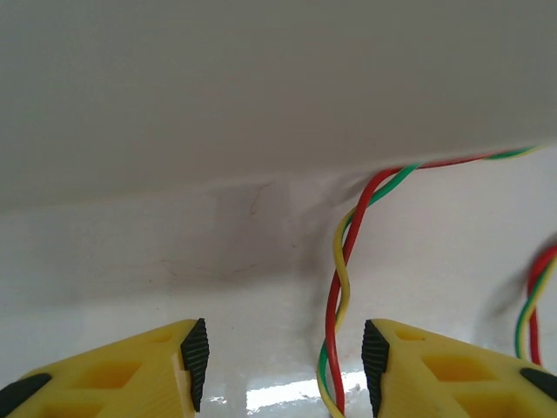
The z-distance from the camera to the spot at 449,260 is 129 mm.
Between the spot at 354,212 and the spot at 449,260, the distance is 44 mm.
In this image, the depth of the spot at 515,289 is roughly 132 mm.
From where the picture was taken, the spot at 164,42 is about 113 mm away.
The z-distance from the camera to the spot at 0,104 is 111 mm.
